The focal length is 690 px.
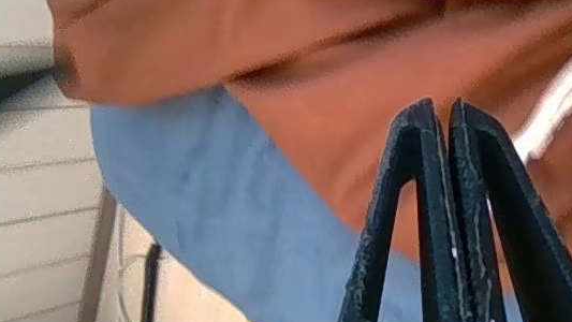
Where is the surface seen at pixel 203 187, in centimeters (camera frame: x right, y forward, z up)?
(-5.6, 50.8, -1.8)

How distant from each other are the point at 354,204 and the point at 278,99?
76 mm

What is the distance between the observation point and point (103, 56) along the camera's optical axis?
463 millimetres

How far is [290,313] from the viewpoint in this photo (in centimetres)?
46.1

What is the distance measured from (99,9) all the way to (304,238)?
0.19 meters

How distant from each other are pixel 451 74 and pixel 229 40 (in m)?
0.15

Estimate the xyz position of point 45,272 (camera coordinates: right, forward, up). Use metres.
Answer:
(-0.571, 1.790, -0.266)

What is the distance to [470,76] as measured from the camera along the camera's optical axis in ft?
0.98

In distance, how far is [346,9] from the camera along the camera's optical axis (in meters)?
0.36

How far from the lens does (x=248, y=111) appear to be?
1.480 ft

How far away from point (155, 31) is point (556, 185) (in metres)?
0.26

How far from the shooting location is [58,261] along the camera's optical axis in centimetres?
180.5

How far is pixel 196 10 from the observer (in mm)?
415

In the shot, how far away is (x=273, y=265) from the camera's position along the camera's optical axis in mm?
463

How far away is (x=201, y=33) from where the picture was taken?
1.380 feet

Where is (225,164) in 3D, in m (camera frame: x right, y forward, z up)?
(-0.039, 0.481, -0.002)
